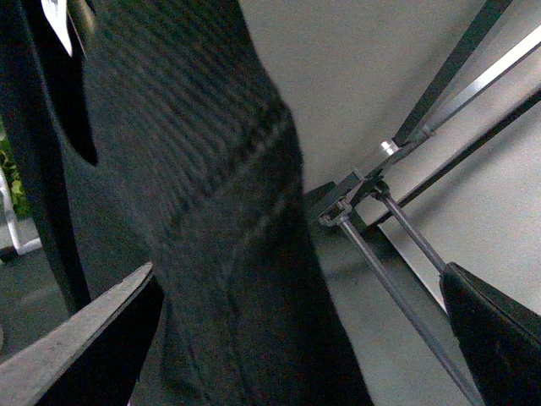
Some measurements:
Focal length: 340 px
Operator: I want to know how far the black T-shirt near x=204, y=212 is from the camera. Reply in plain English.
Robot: Close to 6.1 cm.
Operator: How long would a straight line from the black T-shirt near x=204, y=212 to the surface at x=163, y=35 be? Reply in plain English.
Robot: About 3.4 cm apart.
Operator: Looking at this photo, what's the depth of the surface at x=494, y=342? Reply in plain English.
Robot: Roughly 7.9 cm from the viewpoint.
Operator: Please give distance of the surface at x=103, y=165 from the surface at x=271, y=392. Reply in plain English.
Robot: Around 5.9 cm.
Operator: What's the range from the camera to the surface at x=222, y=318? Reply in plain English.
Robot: 6.5 cm from the camera.
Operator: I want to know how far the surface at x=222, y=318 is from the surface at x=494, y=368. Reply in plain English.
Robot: About 6.7 cm apart.
